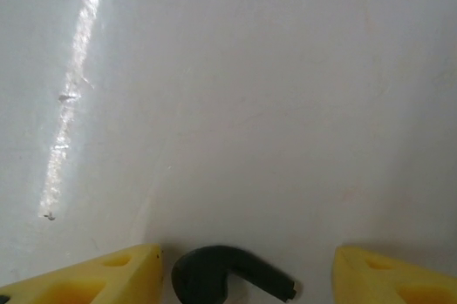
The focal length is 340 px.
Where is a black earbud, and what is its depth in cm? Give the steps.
Position in the image: (201, 273)
Opposite edges: (173, 284), (278, 270)
Apparent size = sqrt((278 - 173)^2 + (284 - 270)^2) = 106 px
Real size: about 2.9 cm
Depth = focal length * real size / apparent size = 340 * 2.9 / 106 = 9.3 cm
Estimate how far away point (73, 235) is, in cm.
9.7
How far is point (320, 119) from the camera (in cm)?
8.8
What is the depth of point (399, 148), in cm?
8.8
